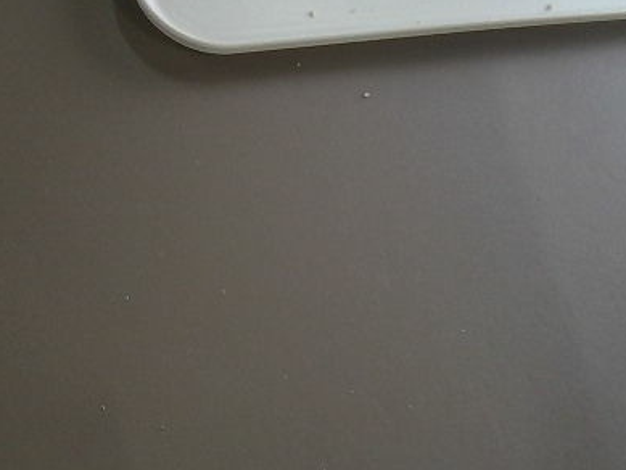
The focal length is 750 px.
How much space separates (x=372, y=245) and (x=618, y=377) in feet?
0.411

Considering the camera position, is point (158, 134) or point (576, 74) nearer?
point (158, 134)

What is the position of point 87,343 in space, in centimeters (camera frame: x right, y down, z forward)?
(-8.1, 3.9, 26.9)

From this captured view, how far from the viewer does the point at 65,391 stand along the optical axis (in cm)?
26.3

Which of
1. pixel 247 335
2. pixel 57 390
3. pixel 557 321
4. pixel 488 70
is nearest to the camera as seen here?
pixel 57 390

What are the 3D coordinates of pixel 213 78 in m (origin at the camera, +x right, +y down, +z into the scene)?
(-0.041, -0.064, 0.309)

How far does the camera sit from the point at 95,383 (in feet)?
0.874

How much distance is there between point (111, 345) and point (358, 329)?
9.4 cm

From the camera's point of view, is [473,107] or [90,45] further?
[473,107]

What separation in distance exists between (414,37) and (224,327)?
0.159m

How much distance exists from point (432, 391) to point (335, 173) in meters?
0.098

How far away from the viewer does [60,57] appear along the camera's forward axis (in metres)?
0.294

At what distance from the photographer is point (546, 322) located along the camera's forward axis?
0.323 metres

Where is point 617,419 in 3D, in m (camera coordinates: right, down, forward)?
(0.132, 0.080, 0.320)

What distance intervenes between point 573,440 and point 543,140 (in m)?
0.135

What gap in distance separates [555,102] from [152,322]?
21.3cm

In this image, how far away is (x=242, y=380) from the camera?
0.281 metres

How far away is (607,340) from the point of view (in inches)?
12.94

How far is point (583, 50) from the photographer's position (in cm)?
36.7

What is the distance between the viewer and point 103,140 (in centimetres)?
29.0

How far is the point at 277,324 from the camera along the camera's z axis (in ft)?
0.951

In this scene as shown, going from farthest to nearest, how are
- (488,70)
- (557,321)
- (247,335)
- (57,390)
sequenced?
1. (488,70)
2. (557,321)
3. (247,335)
4. (57,390)

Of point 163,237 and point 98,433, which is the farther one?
point 163,237
